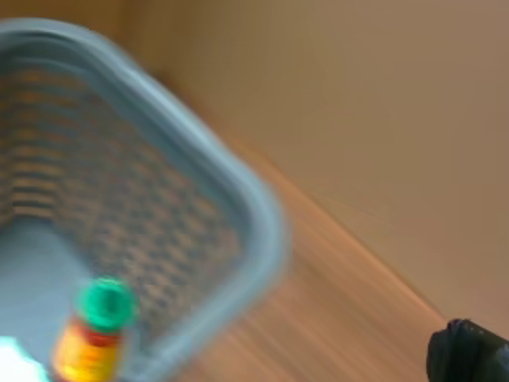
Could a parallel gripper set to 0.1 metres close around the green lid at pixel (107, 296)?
yes
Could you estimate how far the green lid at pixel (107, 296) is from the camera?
40.8 centimetres
